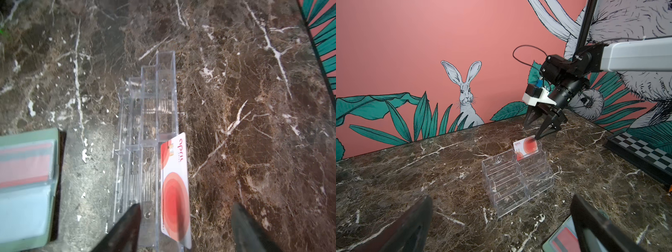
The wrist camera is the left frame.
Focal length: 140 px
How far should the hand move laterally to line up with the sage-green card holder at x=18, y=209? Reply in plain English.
Just about 9.3 inches left.

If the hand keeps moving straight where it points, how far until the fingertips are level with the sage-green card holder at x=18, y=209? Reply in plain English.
About 2.9 inches.

